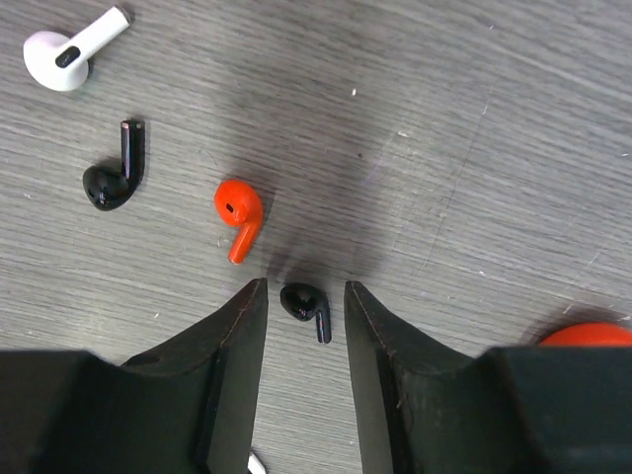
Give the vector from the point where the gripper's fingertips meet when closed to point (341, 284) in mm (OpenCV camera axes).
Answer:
(14, 0, 7)

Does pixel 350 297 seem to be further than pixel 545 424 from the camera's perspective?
Yes

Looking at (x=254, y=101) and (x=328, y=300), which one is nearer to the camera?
(x=254, y=101)

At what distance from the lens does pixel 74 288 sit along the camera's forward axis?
159mm

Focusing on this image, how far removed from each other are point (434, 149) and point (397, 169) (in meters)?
0.014

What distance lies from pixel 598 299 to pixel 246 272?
144mm

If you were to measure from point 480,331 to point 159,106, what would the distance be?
153 mm

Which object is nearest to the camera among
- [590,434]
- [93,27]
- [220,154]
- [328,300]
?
[590,434]

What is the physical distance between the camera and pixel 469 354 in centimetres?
17.2

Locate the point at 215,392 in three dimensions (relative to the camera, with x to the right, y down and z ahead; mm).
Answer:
(-18, 29, 74)

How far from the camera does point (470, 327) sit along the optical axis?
0.165 m

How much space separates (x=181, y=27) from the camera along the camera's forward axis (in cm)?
11.5

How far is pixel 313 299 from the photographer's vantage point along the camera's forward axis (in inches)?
5.91

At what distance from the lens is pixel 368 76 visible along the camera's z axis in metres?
0.120

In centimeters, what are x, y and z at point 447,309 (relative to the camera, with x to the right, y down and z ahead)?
(5.7, 2.8, 16.1)

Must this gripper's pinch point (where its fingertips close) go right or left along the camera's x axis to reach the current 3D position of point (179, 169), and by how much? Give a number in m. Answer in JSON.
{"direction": "left", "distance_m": 0.044}

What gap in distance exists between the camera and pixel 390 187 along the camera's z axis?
0.449 ft

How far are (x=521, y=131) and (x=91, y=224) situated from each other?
0.514 feet

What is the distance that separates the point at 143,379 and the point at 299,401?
6.18 inches

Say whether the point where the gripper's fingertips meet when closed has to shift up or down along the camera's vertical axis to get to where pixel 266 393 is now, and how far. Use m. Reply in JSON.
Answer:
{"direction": "down", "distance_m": 0.055}

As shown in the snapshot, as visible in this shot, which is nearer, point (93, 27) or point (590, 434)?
point (590, 434)

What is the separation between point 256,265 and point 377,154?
0.062 metres

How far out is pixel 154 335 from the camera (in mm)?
170

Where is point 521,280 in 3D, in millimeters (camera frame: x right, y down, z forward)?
(84, 16, 154)

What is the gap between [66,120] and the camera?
12.8cm

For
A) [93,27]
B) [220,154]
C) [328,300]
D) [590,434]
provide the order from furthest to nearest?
[328,300]
[220,154]
[93,27]
[590,434]

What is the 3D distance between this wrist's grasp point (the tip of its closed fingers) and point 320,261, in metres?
0.012
